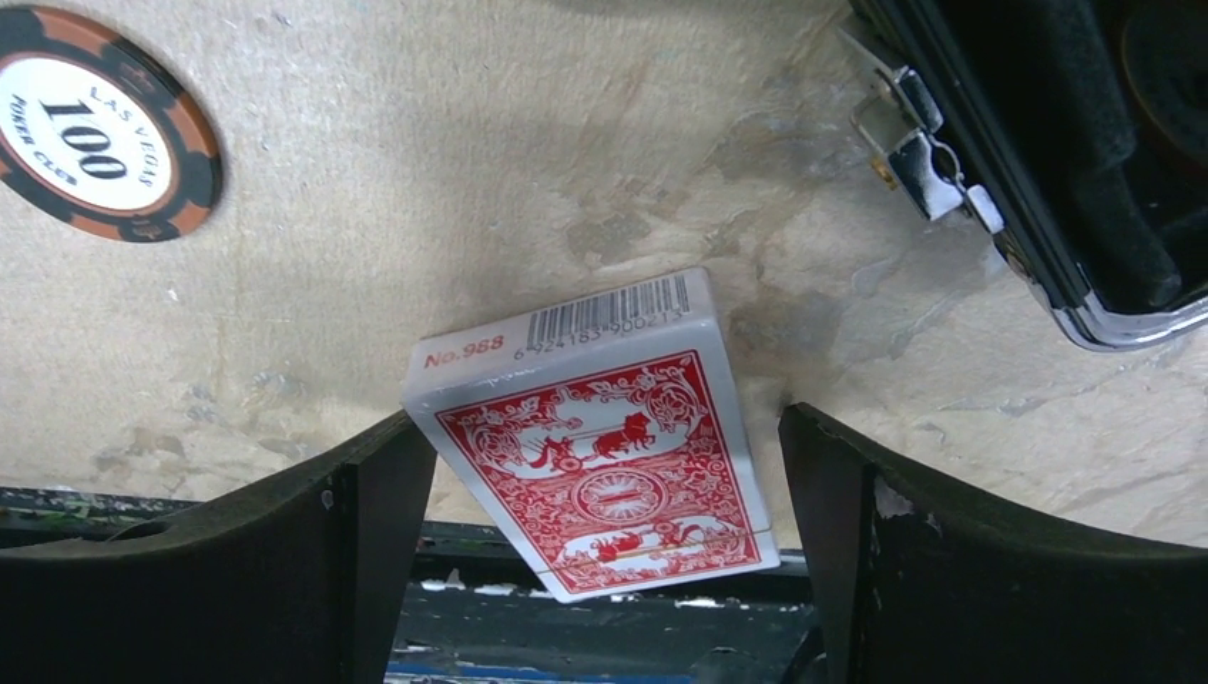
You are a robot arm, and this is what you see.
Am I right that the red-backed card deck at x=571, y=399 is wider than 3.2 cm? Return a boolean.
true

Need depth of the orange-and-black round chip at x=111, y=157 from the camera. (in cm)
about 10.5 cm

